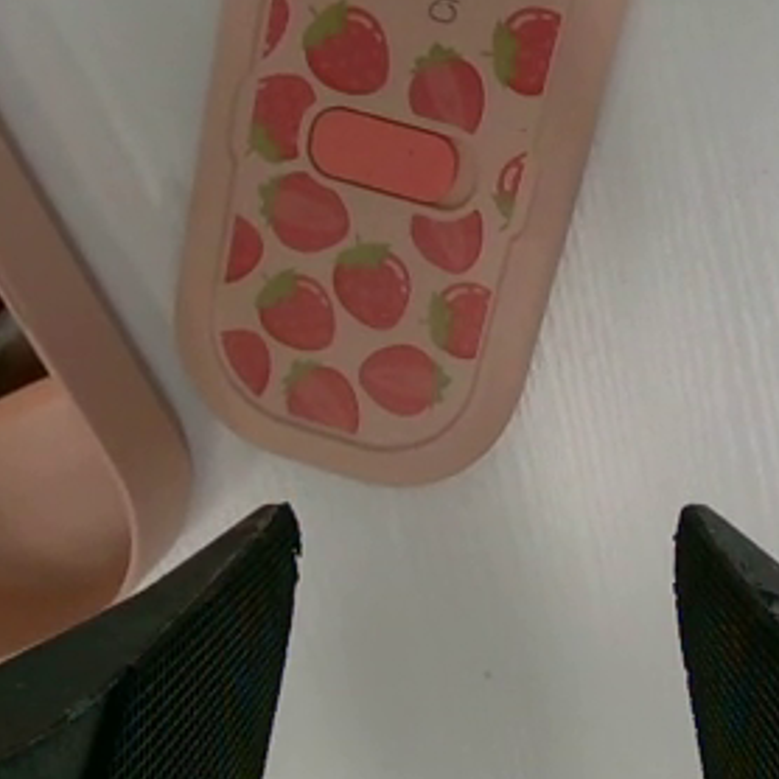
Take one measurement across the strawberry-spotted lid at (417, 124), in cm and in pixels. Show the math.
Actual size: about 10.2 cm
Edge pixels: (214, 72), (581, 167)
Size in the image = sqrt((581 - 214)^2 + (167 - 72)^2) = 379 px
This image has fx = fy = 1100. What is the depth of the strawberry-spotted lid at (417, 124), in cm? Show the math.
Depth = focal length * actual size / size in the image = 1100 * 10.2 / 379 = 29.6 cm
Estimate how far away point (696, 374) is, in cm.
30.2
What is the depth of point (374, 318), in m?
0.307
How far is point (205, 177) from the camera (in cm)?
30.4
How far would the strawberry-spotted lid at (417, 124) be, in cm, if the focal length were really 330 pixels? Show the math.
Depth = focal length * actual size / size in the image = 330 * 10.2 / 379 = 8.9 cm
